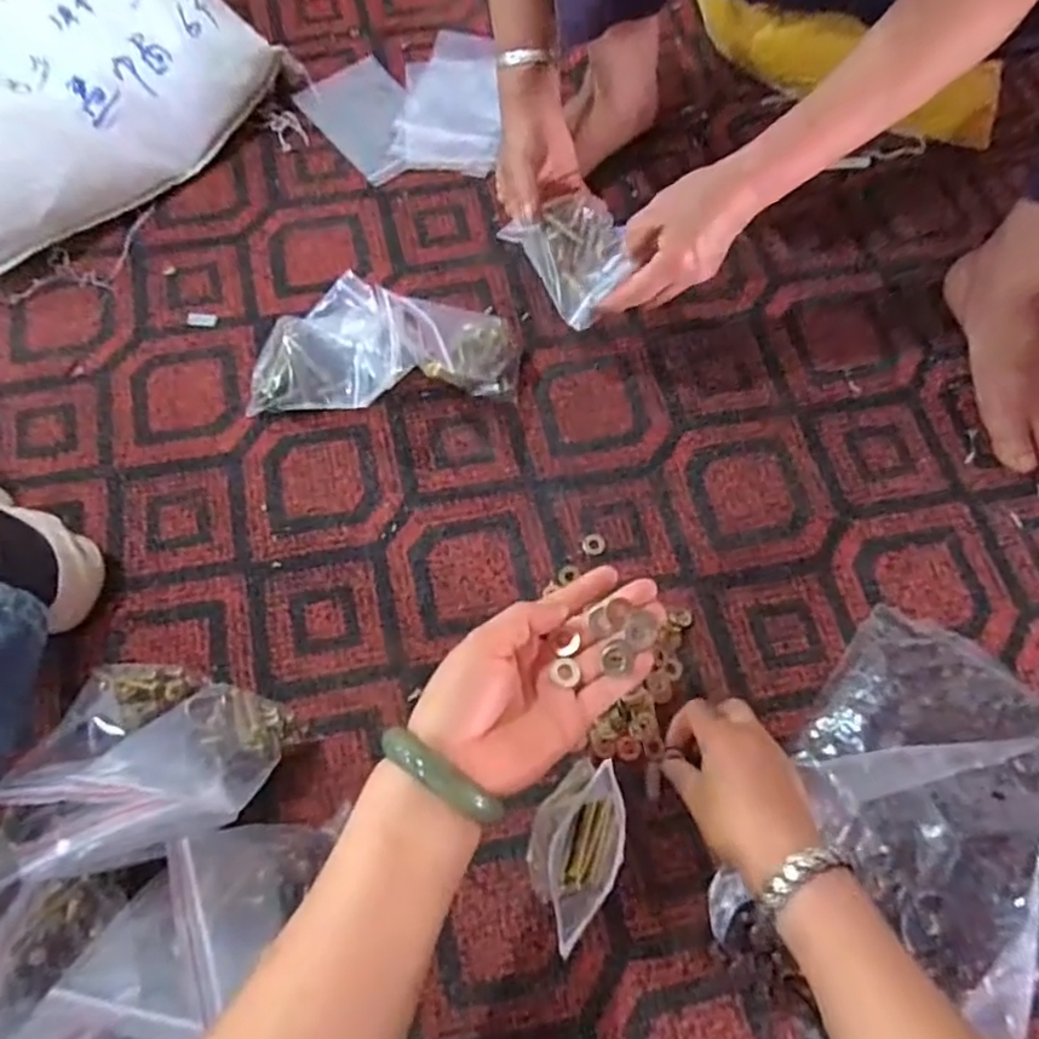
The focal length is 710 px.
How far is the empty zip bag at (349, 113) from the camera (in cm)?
72.8
